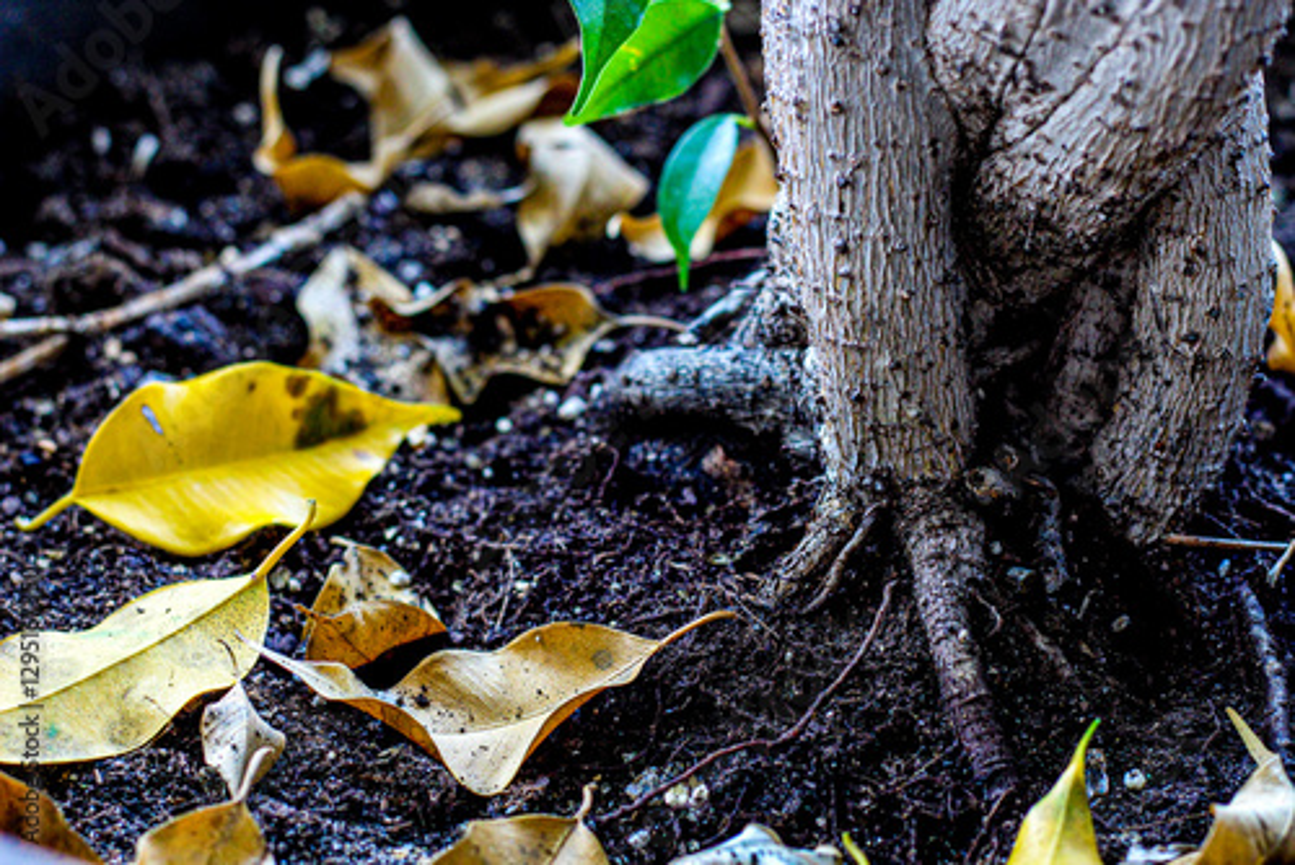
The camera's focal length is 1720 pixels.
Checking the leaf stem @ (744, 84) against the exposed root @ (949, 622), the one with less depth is the exposed root.
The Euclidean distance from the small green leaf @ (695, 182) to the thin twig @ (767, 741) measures 9.7 cm.
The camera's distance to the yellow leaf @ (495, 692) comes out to 23.9 cm.
